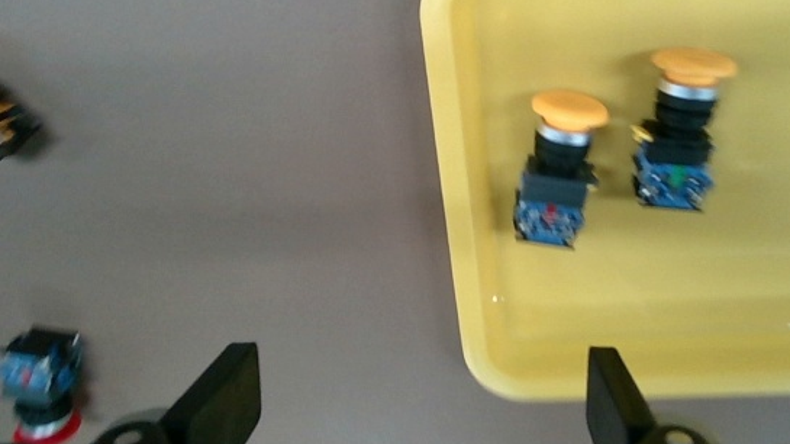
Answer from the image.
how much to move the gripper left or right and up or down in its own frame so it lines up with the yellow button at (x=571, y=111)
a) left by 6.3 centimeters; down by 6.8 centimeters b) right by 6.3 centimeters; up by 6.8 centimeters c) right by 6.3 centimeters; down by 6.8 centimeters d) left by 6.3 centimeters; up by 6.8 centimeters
b
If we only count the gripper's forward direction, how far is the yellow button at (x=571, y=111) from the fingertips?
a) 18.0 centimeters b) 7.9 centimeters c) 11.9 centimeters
c
